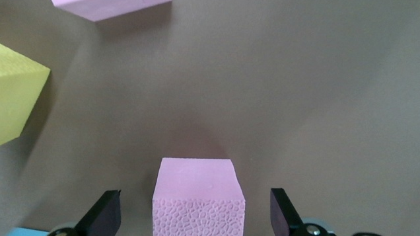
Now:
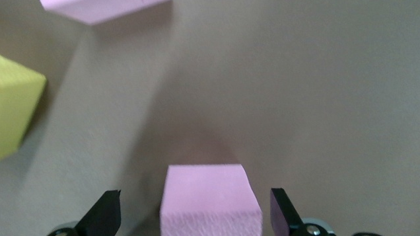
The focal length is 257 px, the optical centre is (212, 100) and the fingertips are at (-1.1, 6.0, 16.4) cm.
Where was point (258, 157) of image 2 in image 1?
[247, 153]
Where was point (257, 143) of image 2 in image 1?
[247, 140]
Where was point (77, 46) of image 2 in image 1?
[81, 42]
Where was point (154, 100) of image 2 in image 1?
[150, 95]
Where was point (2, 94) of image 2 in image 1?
[10, 83]
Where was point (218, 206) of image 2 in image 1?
[206, 195]
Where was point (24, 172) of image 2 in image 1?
[25, 159]
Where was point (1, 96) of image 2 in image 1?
[9, 84]
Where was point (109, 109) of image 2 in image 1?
[108, 103]
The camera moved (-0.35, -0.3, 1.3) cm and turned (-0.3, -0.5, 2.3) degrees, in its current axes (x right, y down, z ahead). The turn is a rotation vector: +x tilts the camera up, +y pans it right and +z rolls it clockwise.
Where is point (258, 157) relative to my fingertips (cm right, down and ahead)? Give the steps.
In image 1: (247, 153)
Lens distortion: small
Corrected for the turn = (247, 153) rotated by (0.3, 0.5, -2.3) degrees = (251, 150)
Parallax in x = 251 - 258 = -7 px, too small to triangulate
Depth by eye ~ 21.0 cm
Right of the camera = (x - centre x) * depth / focal length = (258 - 212) * 21.0 / 257 = 3.8 cm
Down from the camera = (y - centre y) * depth / focal length = (157 - 100) * 21.0 / 257 = 4.7 cm
From the fingertips = (right, down, depth) - fingertips = (3.8, 4.7, 21.0) - (-1.1, 6.0, 16.4) = (4.9, -1.3, 4.6) cm
Is that point where the fingertips would close? no
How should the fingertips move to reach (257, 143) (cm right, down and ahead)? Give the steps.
In image 1: (247, 140)
Lens distortion: small
Corrected for the turn = (247, 140) rotated by (0.3, 0.5, -2.3) degrees = (251, 137)
Parallax in x = 251 - 257 = -6 px, too small to triangulate
Depth by eye ~ 20.7 cm
Right of the camera = (x - centre x) * depth / focal length = (257 - 212) * 20.7 / 257 = 3.6 cm
Down from the camera = (y - centre y) * depth / focal length = (143 - 100) * 20.7 / 257 = 3.5 cm
From the fingertips = (right, down, depth) - fingertips = (3.6, 3.5, 20.7) - (-1.1, 6.0, 16.4) = (4.7, -2.5, 4.3) cm
Is that point where the fingertips would close? no
